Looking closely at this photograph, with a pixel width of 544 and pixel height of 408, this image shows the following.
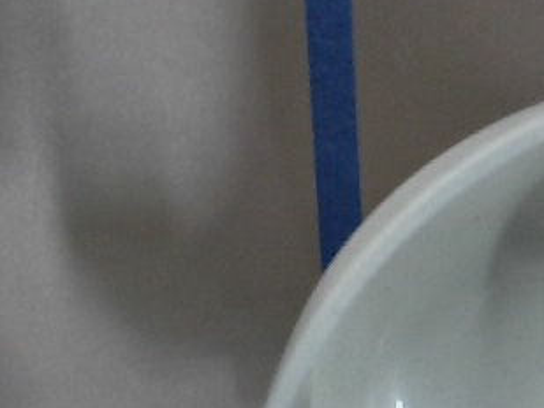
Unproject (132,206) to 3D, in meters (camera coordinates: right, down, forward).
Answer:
(-0.031, 0.001, 0.182)

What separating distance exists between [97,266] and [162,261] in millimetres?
15

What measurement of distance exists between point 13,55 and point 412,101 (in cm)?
8.7

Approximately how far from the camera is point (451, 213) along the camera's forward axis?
156 mm

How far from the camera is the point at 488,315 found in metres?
0.17

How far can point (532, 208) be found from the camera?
0.16m

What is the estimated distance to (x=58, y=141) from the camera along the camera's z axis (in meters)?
0.18

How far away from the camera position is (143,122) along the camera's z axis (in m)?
0.18

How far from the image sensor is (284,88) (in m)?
0.18

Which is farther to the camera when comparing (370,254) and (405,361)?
(405,361)

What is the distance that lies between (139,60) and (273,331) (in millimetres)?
69

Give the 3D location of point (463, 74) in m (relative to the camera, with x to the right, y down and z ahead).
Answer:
(0.042, -0.028, 0.179)

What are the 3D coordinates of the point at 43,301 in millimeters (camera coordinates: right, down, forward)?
(-53, 22, 187)

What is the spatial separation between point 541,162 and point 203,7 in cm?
7.6

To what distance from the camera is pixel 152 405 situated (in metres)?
0.19

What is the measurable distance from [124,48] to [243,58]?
26 mm

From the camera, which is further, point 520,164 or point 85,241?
point 85,241

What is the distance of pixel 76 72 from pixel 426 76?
0.08m

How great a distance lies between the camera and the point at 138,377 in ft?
0.63

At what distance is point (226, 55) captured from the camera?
175mm

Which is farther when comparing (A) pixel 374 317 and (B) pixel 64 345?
(B) pixel 64 345
